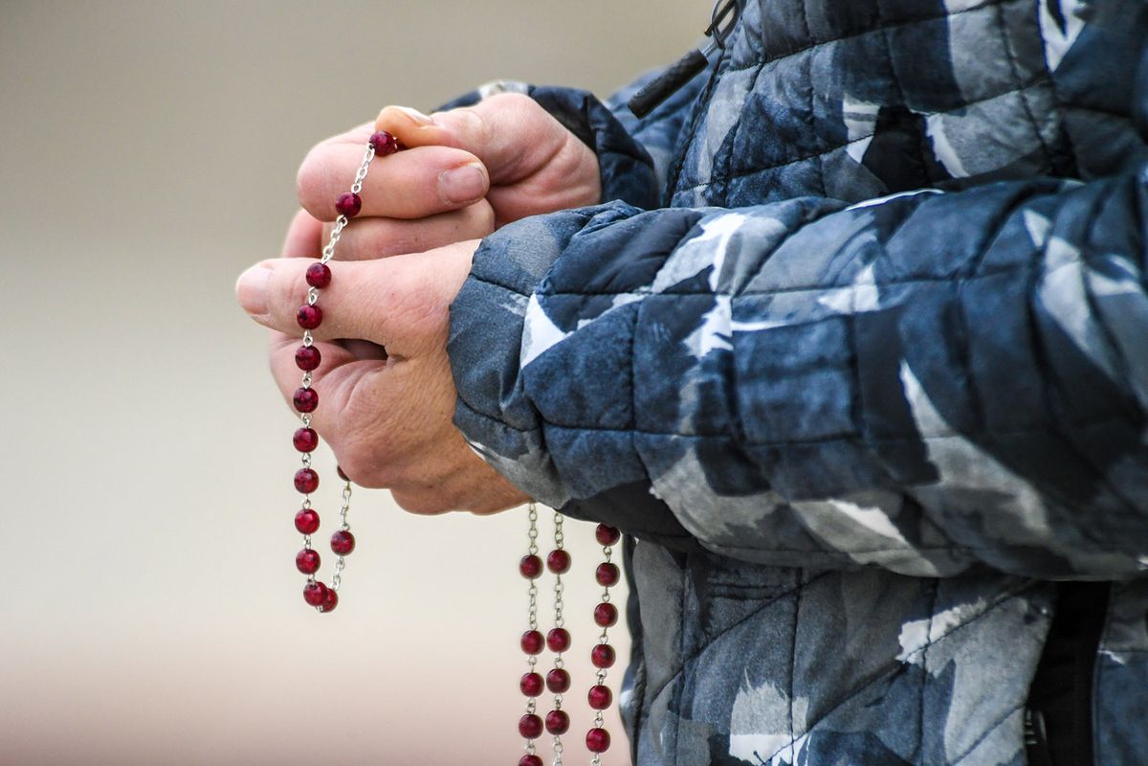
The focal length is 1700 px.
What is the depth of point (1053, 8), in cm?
38.2
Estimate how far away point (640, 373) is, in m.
0.39
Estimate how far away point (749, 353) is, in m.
0.38
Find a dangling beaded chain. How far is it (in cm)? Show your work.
Position in the image: (312, 399)
Edges: (309, 603), (374, 134)
Size in the image = √((374 - 309)² + (603 - 134)²) = 473 px
Physical size ≈ 13.5 cm
Depth = focal length · physical size / size in the image = 1700 · 13.5 / 473 = 48.5 cm
